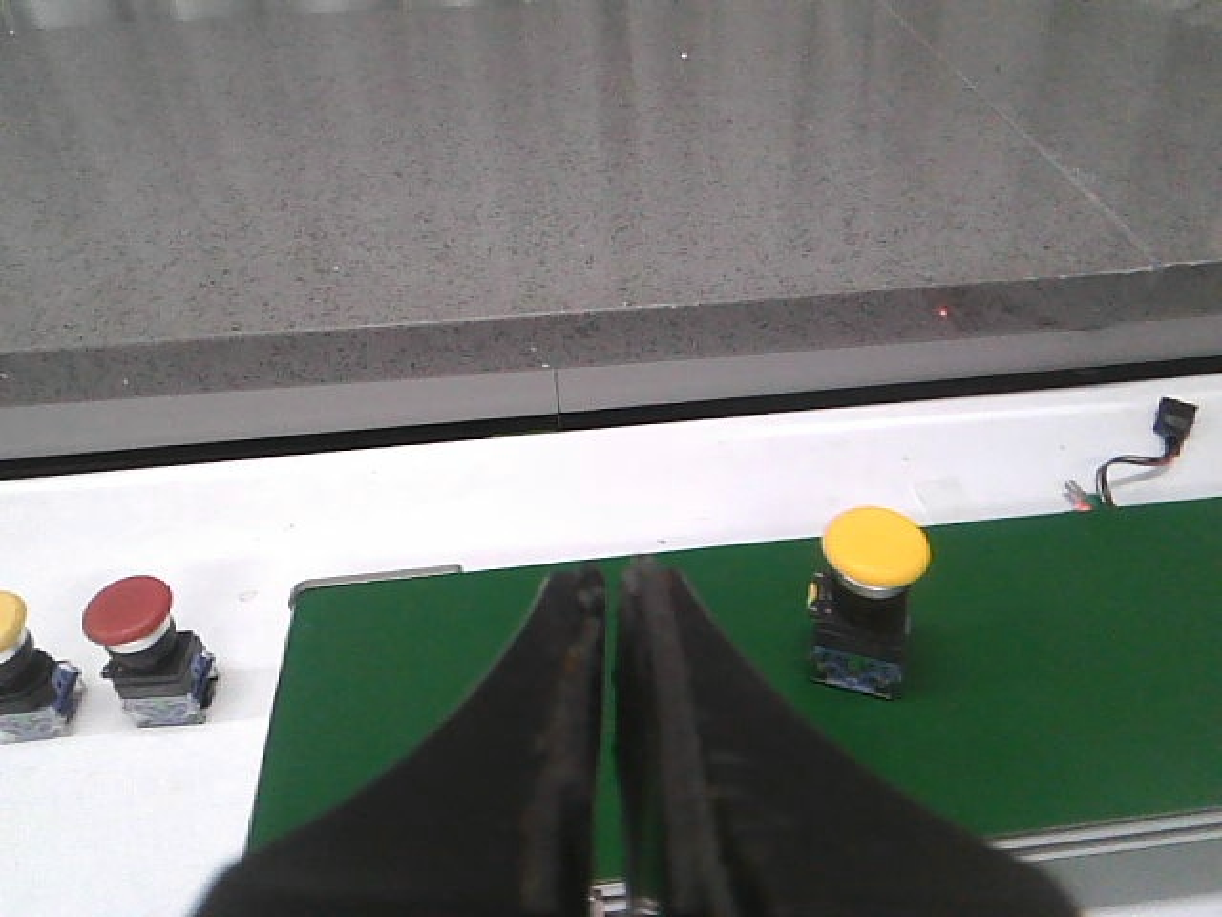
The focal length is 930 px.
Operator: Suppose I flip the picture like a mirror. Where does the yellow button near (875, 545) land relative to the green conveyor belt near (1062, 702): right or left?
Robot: Right
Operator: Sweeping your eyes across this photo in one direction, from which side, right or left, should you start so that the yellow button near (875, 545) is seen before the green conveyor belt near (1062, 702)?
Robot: Left
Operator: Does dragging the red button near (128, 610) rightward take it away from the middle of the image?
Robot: No
